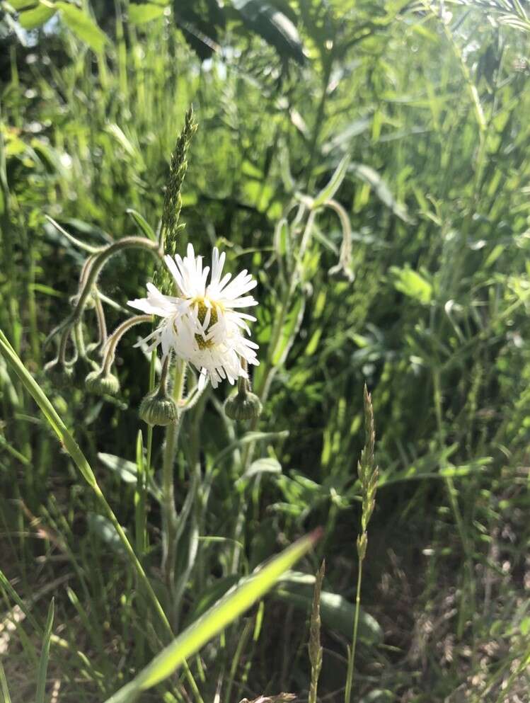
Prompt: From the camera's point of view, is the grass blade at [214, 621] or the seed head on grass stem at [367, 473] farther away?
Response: the seed head on grass stem

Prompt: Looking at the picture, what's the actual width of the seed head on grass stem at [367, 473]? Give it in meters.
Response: 0.004 meters

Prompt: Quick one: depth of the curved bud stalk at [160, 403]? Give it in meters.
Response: 0.204 meters

